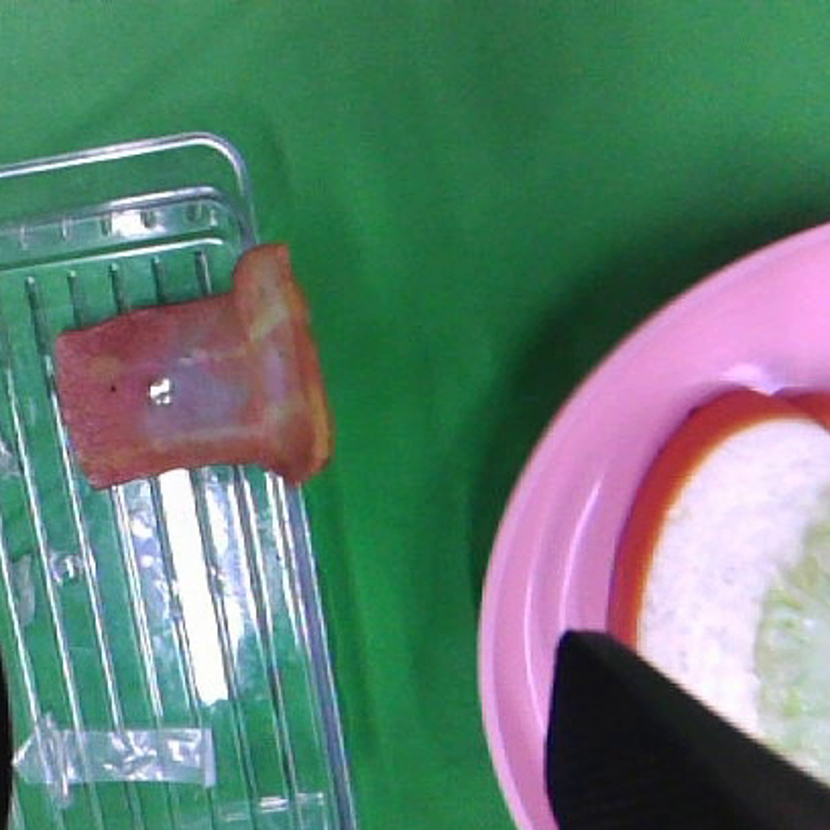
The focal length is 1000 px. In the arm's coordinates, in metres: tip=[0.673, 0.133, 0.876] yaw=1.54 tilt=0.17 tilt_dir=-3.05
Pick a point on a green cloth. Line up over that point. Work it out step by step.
Green cloth: at (493, 182)
Spot straight below the gripper: (275, 460)
Error right in the picture ≈ 0.053 m
Error up in the picture ≈ 0.071 m
Picture right, in the arm's axes = (cos(yaw), sin(yaw)) = (cos(1.54), sin(1.54)) = (0.031, 1.000)
Picture up, in the arm's axes = (-sin(yaw), cos(yaw)) = (-1.000, 0.031)
Move = error right · picture right + error up · picture up = 0.053 · (0.031, 1.000) + 0.071 · (-1.000, 0.031) = (-0.069, 0.055) m
Goal = tip + move = (0.673, 0.133) + (-0.069, 0.055) = (0.604, 0.188) m
Length of the move = √((-0.069)² + 0.055²) = 0.088 m
Lined up before moving (within 0.02 m)? 0.088 ≥ 0.02, so no
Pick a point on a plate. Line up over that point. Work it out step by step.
Plate: at (822, 310)
Spot straight below the gripper: (275, 460)
Error right in the picture ≈ 0.128 m
Error up in the picture ≈ 0.042 m
Picture right, in the arm's axes = (cos(yaw), sin(yaw)) = (cos(1.54), sin(1.54)) = (0.031, 1.000)
Picture up, in the arm's axes = (-sin(yaw), cos(yaw)) = (-1.000, 0.031)
Move = error right · picture right + error up · picture up = 0.128 · (0.031, 1.000) + 0.042 · (-1.000, 0.031) = (-0.038, 0.129) m
Goal = tip + move = (0.673, 0.133) + (-0.038, 0.129) = (0.635, 0.262) m
Length of the move = √((-0.038)² + 0.129²) = 0.134 m
Lined up before moving (within 0.02 m)? 0.134 ≥ 0.02, so no
